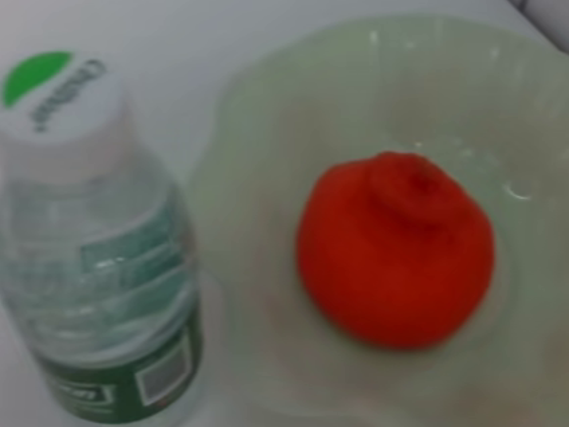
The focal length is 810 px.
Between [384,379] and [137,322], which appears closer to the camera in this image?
[137,322]

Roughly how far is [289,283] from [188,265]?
114mm

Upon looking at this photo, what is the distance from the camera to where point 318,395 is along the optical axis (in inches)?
13.04

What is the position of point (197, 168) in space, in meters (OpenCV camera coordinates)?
(-0.035, -0.018, 0.335)

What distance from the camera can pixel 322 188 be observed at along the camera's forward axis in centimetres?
33.9

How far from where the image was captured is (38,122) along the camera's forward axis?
0.619ft

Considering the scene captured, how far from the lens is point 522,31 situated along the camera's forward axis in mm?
466

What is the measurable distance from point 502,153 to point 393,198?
10.7 centimetres

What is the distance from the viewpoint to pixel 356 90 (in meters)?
0.386

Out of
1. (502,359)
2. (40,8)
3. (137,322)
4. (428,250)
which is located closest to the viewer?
(137,322)

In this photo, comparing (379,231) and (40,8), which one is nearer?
(379,231)

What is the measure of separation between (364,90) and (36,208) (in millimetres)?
210

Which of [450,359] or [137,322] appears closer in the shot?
[137,322]

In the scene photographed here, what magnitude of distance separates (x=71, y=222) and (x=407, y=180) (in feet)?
0.469

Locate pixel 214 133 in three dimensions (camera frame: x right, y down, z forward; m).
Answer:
(-0.030, -0.034, 0.344)

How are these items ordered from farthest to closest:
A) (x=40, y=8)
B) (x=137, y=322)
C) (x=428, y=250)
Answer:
1. (x=40, y=8)
2. (x=428, y=250)
3. (x=137, y=322)

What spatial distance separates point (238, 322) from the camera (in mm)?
350

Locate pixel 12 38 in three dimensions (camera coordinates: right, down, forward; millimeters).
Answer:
(-143, -93, 443)

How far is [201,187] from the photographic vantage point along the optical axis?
33.4 centimetres

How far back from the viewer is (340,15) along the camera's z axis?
1.527 ft

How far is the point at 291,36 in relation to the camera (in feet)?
1.491

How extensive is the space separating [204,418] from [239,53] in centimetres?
20.3
